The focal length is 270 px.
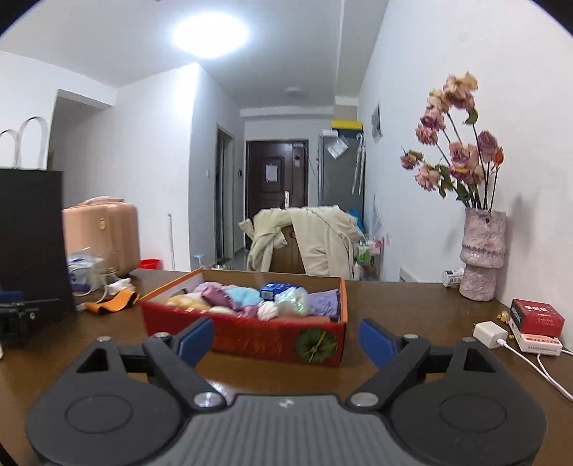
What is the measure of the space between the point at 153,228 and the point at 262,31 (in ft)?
8.36

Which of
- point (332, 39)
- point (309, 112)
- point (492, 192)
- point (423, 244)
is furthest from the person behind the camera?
point (309, 112)

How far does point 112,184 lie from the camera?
285.5cm

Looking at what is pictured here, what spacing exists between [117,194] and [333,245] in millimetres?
3032

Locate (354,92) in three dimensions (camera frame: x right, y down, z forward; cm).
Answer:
(90.7, -230.0, 308.5)

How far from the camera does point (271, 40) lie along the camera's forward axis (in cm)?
212.5

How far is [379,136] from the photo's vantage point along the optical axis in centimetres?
210.6

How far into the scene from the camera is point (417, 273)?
128.2 cm

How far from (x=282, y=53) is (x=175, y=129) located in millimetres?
1543

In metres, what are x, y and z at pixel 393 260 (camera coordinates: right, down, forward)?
(0.739, 0.009, 1.778)

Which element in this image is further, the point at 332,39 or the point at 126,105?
the point at 126,105

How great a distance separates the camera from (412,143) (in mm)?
1307

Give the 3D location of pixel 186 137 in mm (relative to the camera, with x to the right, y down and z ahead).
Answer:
(-1162, -1390, 2664)

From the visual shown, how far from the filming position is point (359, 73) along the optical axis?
2.51 metres

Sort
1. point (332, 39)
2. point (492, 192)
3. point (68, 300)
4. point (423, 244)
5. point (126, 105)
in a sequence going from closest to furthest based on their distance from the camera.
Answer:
point (68, 300), point (492, 192), point (423, 244), point (332, 39), point (126, 105)

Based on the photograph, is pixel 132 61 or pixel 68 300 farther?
pixel 132 61

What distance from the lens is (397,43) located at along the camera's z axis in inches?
48.14

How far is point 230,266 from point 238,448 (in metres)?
3.87

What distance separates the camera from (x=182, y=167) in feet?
9.00

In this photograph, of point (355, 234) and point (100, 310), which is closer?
point (100, 310)

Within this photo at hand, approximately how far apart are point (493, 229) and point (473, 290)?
16.9 centimetres

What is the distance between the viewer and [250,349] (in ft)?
1.20

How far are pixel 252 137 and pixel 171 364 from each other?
520.0cm
